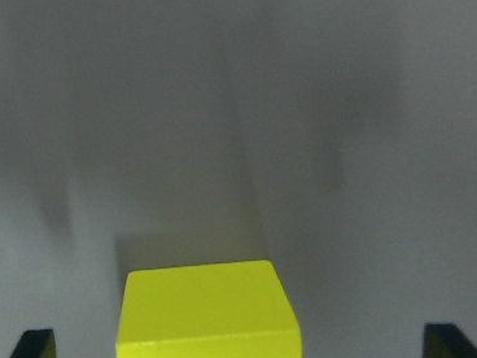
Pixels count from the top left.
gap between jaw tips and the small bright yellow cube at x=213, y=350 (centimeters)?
Close to 0.7 centimeters.
